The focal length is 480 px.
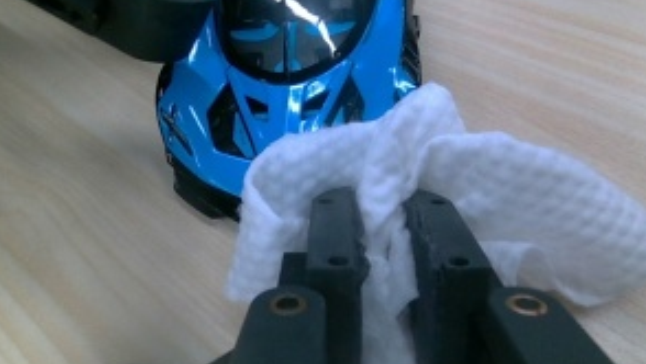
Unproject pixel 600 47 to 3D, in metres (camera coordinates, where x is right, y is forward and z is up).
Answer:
(0.083, 0.141, 0.040)

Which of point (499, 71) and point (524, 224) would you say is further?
point (499, 71)

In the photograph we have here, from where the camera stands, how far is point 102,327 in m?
0.118

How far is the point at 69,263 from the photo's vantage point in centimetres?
12.8

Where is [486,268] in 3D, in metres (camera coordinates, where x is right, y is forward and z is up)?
(0.023, 0.065, -0.012)

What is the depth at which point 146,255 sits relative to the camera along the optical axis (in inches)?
4.96

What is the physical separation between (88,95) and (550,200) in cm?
14.3

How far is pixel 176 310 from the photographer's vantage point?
117 millimetres

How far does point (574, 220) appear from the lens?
0.283 ft

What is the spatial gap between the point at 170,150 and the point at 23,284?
5.4cm

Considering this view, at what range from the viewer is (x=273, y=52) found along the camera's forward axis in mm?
125

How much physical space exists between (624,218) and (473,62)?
2.87 inches

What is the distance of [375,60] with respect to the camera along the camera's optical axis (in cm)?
12.1

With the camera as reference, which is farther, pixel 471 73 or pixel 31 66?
pixel 31 66

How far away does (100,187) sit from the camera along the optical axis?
139 mm

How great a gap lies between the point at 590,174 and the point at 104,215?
120 millimetres

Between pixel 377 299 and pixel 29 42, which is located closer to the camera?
pixel 377 299
